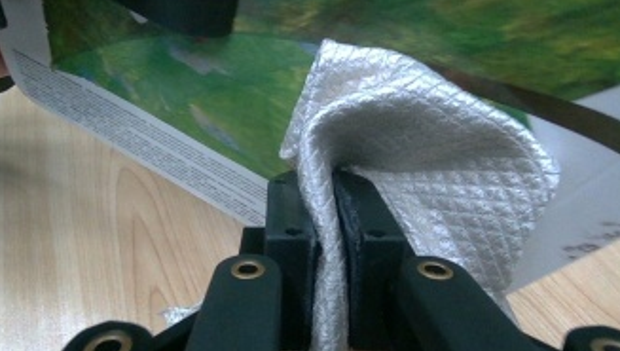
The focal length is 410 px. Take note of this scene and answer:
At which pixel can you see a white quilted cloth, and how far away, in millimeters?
(404,150), 87 millimeters

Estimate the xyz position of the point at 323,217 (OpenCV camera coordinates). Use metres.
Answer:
(0.003, 0.009, 0.085)

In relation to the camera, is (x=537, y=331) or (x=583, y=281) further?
(x=583, y=281)

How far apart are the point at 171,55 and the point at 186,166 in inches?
1.63

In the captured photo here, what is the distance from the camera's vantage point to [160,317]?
196mm

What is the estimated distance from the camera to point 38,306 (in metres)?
0.192

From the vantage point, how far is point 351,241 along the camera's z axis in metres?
0.081

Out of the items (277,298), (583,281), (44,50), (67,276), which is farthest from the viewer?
(583,281)

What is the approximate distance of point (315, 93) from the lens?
0.079 meters

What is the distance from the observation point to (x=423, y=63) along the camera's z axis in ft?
0.225

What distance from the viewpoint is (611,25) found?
2.66 inches

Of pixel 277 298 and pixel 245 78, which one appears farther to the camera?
pixel 245 78

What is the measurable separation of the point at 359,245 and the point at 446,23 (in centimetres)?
4.3

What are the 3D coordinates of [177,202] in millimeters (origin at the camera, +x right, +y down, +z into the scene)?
(-80, 16, 242)

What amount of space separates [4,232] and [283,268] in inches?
8.55

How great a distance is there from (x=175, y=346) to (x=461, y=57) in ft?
0.235

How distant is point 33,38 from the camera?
11.5 centimetres

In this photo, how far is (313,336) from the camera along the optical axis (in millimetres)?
79
